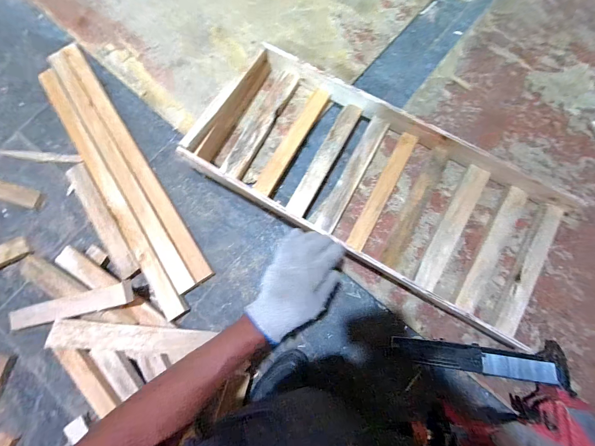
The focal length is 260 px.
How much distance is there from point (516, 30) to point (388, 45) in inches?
12.40

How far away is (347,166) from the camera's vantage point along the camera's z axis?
537mm

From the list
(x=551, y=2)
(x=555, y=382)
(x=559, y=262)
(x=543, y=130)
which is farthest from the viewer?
(x=551, y=2)

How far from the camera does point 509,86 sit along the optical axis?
1.981 ft

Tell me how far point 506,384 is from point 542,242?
273 millimetres

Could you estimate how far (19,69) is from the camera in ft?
2.12

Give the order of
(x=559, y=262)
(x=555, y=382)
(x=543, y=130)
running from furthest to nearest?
(x=543, y=130) → (x=559, y=262) → (x=555, y=382)

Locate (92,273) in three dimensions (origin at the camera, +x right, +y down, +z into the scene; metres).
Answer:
(-0.403, 0.099, 0.513)

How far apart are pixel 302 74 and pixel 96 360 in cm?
70.1

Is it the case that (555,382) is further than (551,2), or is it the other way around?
(551,2)

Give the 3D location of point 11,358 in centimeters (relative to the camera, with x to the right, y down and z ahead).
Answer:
(-56.2, 26.6, 51.2)

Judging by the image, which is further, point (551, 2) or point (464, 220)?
point (551, 2)

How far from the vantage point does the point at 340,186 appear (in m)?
0.53

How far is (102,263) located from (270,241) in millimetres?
342

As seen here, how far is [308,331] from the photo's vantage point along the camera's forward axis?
0.51 meters

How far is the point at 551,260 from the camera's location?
0.50 metres

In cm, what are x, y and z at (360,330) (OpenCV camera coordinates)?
(12.3, 21.0, 51.0)

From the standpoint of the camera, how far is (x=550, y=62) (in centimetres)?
61.4

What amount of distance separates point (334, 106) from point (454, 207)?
1.110ft

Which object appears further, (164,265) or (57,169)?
(57,169)

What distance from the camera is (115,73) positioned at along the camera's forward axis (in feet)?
1.98

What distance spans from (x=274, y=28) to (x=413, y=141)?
42.8cm

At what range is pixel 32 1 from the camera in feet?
2.17
